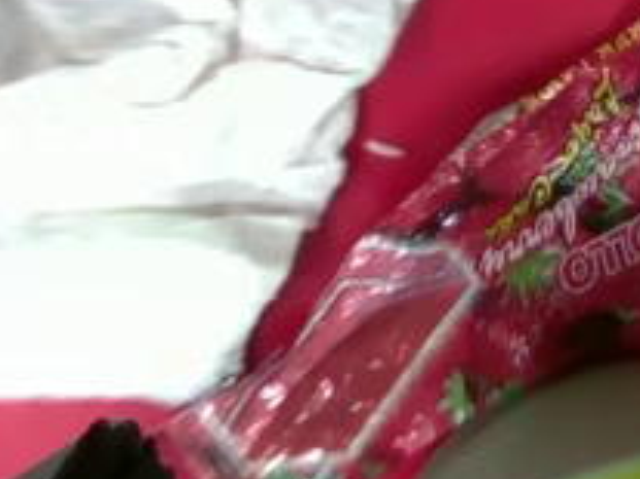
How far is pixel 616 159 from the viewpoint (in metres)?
0.190

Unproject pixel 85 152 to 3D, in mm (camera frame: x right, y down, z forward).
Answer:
(-38, -15, 180)

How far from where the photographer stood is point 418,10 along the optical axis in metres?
0.182

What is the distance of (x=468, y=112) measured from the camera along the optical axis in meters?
0.191

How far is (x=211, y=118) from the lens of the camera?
0.586ft

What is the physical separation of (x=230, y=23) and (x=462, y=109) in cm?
4.7

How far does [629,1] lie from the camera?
0.181m

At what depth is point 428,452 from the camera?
222 millimetres

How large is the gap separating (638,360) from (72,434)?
11.8 centimetres

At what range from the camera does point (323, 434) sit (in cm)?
21.5

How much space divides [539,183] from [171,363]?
0.075 meters

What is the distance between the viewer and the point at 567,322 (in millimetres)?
203

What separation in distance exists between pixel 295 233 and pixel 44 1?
0.059m

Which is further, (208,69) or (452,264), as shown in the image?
(452,264)

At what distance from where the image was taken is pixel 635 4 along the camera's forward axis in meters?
0.181

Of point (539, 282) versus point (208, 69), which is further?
point (539, 282)

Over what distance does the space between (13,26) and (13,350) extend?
2.25 inches

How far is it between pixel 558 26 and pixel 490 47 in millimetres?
14

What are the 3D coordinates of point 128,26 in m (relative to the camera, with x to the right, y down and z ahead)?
(-0.031, -0.036, 0.176)

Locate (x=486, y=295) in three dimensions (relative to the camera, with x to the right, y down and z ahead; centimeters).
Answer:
(3.3, 1.1, 20.0)
